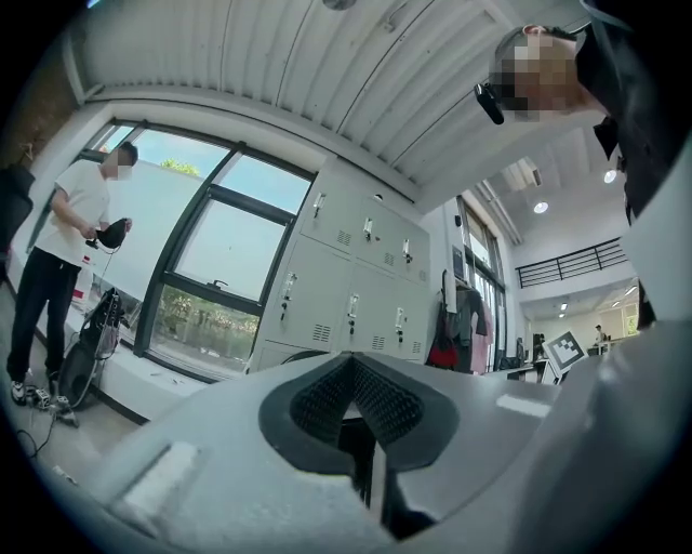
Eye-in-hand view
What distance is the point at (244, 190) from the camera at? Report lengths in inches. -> 52.0 in.
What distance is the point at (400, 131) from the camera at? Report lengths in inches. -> 52.4 in.
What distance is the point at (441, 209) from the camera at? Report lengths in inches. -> 91.5 in.
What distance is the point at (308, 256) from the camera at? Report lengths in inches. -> 26.5 in.
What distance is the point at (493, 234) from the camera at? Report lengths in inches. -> 184.1 in.
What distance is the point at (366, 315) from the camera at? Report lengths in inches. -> 29.3 in.
